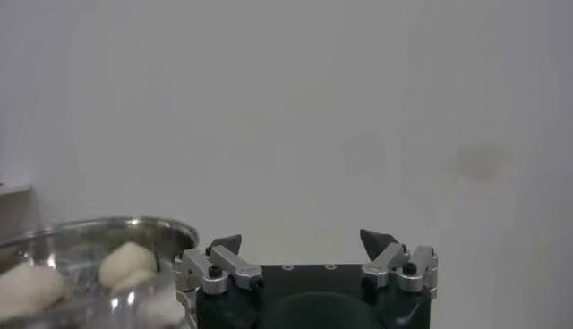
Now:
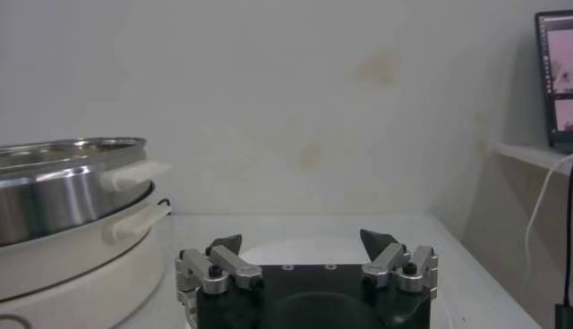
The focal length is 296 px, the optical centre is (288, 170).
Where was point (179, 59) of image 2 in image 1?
[247, 131]
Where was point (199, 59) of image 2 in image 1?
[267, 132]
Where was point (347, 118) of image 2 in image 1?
[432, 211]
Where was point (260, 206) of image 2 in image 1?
hidden
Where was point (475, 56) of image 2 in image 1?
out of view
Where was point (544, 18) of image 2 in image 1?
out of view
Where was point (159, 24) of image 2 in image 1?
[231, 95]
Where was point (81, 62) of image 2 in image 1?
[156, 126]
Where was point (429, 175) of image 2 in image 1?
[543, 296]
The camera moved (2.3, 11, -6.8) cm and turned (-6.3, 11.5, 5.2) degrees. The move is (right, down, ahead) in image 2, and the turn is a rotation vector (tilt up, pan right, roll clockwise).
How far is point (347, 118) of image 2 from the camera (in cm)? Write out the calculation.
Same point in image 1: (432, 211)
Lens distortion: small
Corrected for the turn = (432, 211) rotated by (6.3, -11.5, -5.2) degrees = (365, 167)
Shift in y = 167 - 118 = 49 px
Pixels from centre = 167 - 170 = -3 px
Depth = (focal length * move down - pixels from centre * move ahead) / shift = (296 * 11 - (-3) * (-6.8)) / 49 = (3256 - 20.4) / 49 = 3235.6 / 49 = 66.0 cm
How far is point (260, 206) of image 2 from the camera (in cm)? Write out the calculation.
Same point in image 1: hidden, so can't triangulate
Depth by eye ≈ 71.6 cm
